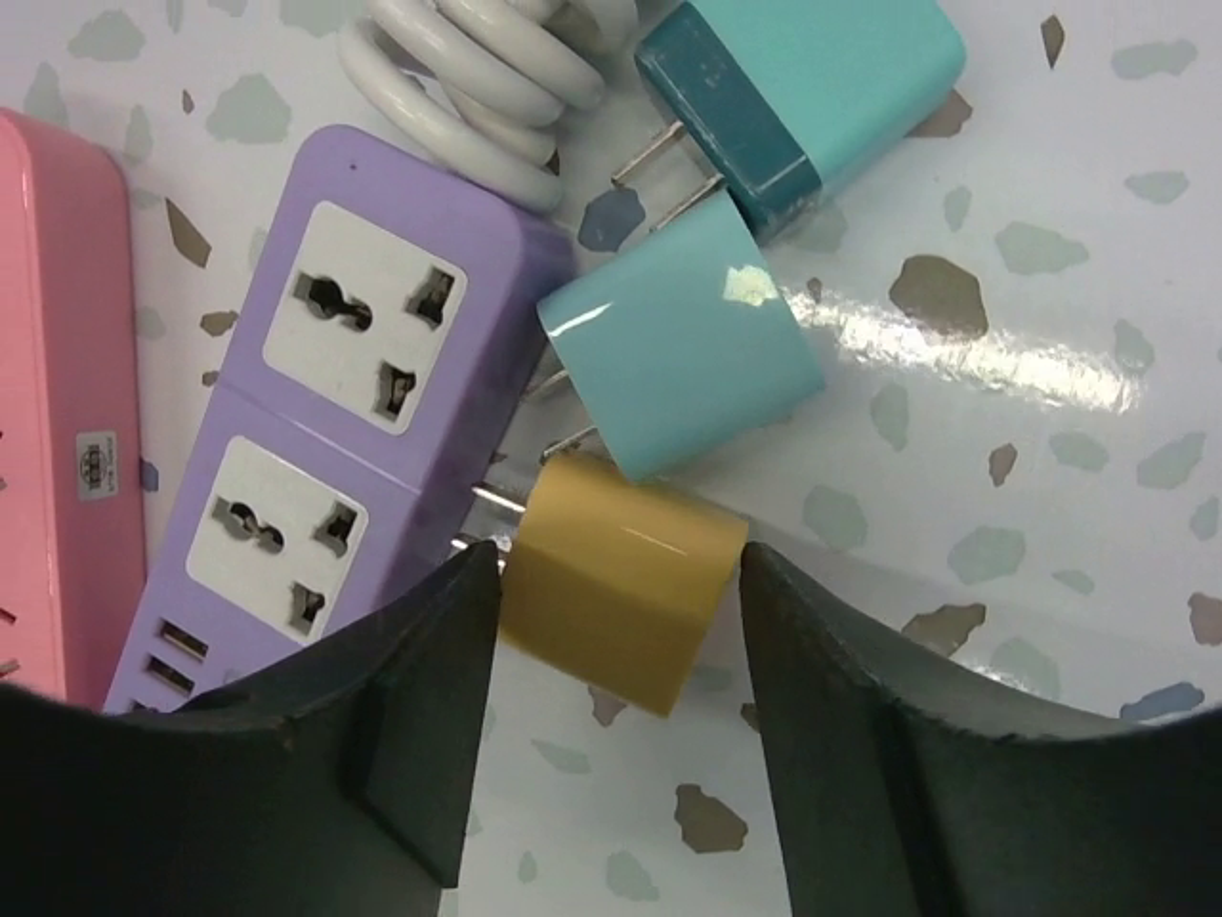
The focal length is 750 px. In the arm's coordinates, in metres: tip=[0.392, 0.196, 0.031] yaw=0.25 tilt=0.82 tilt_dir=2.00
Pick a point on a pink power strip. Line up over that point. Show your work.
Pink power strip: pixel (69, 428)
Where the gripper would land: (619, 560)
Gap right in the image ≈ -0.126 m
Gap up in the image ≈ 0.026 m
Image right, in the arm's axes = (cos(yaw), sin(yaw)) = (cos(0.25), sin(0.25)) = (0.969, 0.247)
Image up, in the arm's axes = (-sin(yaw), cos(yaw)) = (-0.247, 0.969)
Move = gap right · image right + gap up · image up = -0.126 · (0.969, 0.247) + 0.026 · (-0.247, 0.969) = (-0.129, -0.006) m
Goal = tip + move = (0.392, 0.196) + (-0.129, -0.006) = (0.263, 0.190) m
Distance to move = √((-0.129)² + (-0.006)²) = 0.129 m
Already lined up (within 0.02 m)? 0.129 ≥ 0.02, so no
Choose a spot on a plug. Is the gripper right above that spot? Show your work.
Plug: pixel (680, 344)
Where the gripper would land: (619, 560)
Gap right in the image ≈ 0.014 m
Gap up in the image ≈ 0.041 m
Image right, in the arm's axes = (cos(yaw), sin(yaw)) = (cos(0.25), sin(0.25)) = (0.969, 0.247)
Image up, in the arm's axes = (-sin(yaw), cos(yaw)) = (-0.247, 0.969)
Move = gap right · image right + gap up · image up = 0.014 · (0.969, 0.247) + 0.041 · (-0.247, 0.969) = (0.003, 0.043) m
Goal = tip + move = (0.392, 0.196) + (0.003, 0.043) = (0.395, 0.239) m
Distance to move = √(0.003² + 0.043²) = 0.043 m
Lined up (within 0.02 m)? 0.043 ≥ 0.02, so no
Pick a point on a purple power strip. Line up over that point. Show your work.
Purple power strip: pixel (197, 639)
Where the gripper would land: (619, 560)
Gap right in the image ≈ -0.091 m
Gap up in the image ≈ -0.019 m
Image right, in the arm's axes = (cos(yaw), sin(yaw)) = (cos(0.25), sin(0.25)) = (0.969, 0.247)
Image up, in the arm's axes = (-sin(yaw), cos(yaw)) = (-0.247, 0.969)
Move = gap right · image right + gap up · image up = -0.091 · (0.969, 0.247) + (-0.019) · (-0.247, 0.969) = (-0.083, -0.041) m
Goal = tip + move = (0.392, 0.196) + (-0.083, -0.041) = (0.309, 0.155) m
Distance to move = √((-0.083)² + (-0.041)²) = 0.093 m
Already lined up (within 0.02 m)? 0.093 ≥ 0.02, so no
